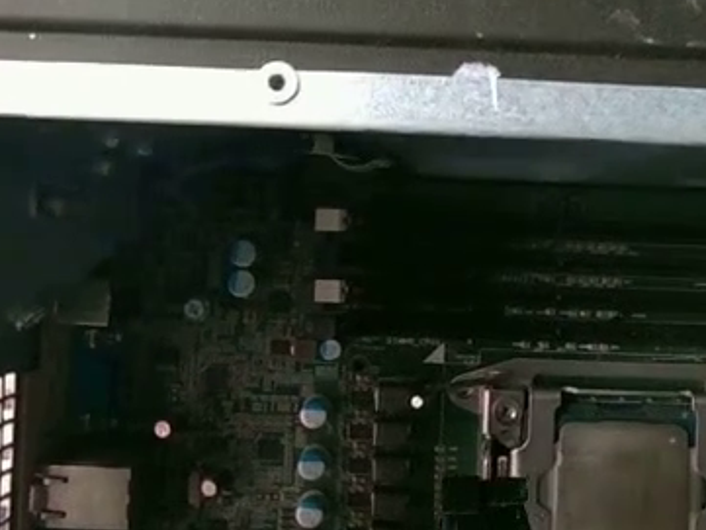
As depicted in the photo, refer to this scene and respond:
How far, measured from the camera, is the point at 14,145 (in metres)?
0.142

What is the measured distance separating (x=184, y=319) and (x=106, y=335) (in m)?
0.023

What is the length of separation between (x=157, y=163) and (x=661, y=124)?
14.2cm

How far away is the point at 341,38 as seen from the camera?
88 millimetres

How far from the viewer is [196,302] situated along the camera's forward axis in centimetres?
24.0

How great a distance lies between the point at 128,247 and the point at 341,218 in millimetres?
69

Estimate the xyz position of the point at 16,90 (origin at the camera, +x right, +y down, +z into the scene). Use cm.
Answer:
(-3.9, -2.0, 9.2)

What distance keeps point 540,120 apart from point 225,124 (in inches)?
1.43

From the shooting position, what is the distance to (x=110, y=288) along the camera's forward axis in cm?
22.1

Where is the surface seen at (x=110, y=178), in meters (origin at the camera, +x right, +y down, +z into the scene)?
(-0.056, -0.020, 0.185)

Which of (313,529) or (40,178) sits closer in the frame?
(40,178)

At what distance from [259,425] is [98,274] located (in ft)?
0.213

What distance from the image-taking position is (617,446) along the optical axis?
226 mm

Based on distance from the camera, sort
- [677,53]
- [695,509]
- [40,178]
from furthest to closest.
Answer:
[695,509] > [40,178] > [677,53]

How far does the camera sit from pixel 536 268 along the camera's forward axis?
23.3cm

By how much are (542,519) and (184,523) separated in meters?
0.107

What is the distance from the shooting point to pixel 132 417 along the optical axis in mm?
243

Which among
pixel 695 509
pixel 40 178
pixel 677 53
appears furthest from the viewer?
pixel 695 509

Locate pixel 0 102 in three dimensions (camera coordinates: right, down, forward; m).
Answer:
(-0.040, -0.019, 0.092)

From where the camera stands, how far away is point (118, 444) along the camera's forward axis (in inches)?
9.08

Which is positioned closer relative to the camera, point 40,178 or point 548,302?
point 40,178

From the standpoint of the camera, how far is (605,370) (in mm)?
232
